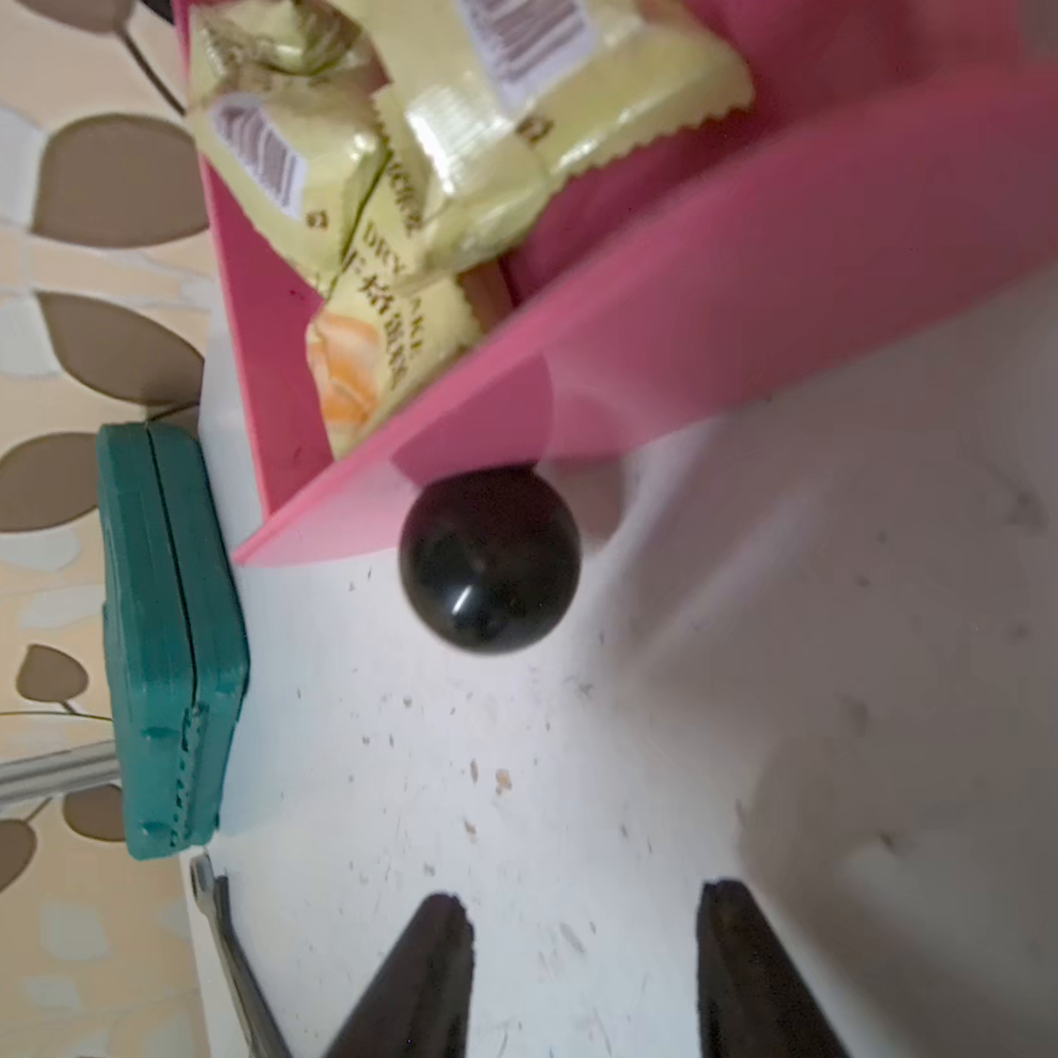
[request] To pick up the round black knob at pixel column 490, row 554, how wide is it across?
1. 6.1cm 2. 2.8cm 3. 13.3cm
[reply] 2. 2.8cm
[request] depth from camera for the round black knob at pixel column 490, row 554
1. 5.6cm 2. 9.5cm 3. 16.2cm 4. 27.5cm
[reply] 2. 9.5cm
